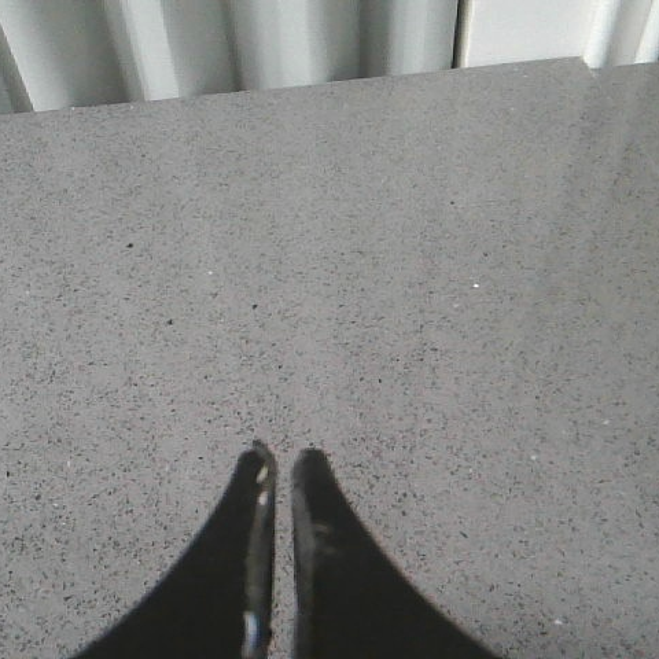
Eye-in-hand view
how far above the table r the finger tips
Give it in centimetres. 23.4
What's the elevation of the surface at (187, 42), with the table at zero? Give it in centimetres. 4.6
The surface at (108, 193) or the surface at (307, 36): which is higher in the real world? surface at (307, 36)
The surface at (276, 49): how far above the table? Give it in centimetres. 3.0
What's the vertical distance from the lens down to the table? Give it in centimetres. 34.3
